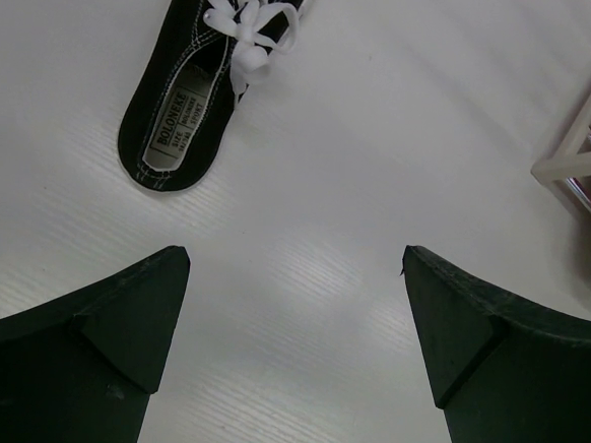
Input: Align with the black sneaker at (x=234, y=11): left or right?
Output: Confirmed: left.
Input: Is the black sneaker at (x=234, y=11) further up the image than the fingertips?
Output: Yes.
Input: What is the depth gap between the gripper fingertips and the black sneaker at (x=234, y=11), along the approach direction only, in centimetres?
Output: 14.7cm or so.
